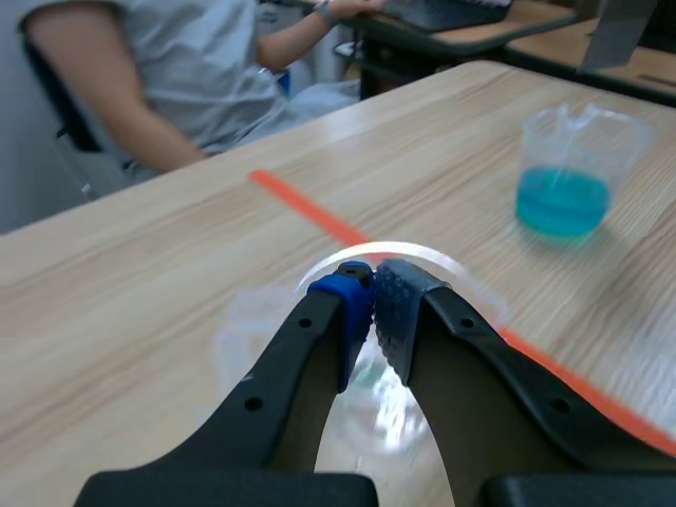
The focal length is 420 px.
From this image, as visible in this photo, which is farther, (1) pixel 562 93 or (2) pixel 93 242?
(1) pixel 562 93

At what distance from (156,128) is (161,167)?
60mm

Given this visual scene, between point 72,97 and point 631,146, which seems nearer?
point 631,146

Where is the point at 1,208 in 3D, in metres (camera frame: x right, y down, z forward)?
(-0.591, -0.093, 0.715)

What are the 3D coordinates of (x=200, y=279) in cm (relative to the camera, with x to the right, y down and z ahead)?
(-11.3, 1.4, 33.2)

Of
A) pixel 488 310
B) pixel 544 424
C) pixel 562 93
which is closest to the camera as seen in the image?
pixel 544 424

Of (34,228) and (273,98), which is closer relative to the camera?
(34,228)

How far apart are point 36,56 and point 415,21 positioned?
2.700ft

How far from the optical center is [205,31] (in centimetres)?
71.6

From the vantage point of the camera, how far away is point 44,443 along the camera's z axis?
23.5cm

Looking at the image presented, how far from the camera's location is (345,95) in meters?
2.242

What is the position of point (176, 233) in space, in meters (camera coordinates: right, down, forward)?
(-0.148, -0.025, 0.373)

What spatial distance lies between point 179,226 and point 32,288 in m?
0.123

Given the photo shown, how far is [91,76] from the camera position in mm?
611

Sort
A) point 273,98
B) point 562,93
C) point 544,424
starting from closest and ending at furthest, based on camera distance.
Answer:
point 544,424 → point 562,93 → point 273,98

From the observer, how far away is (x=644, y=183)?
0.437 m

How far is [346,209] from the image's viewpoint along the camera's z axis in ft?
1.317

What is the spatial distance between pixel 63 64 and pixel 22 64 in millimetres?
184

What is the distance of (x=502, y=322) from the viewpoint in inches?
11.83

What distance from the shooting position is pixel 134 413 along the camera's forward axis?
24.9 cm

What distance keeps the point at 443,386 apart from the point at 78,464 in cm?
23.3

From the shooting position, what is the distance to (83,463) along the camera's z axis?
22.7 cm

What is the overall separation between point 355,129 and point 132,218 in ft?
0.932
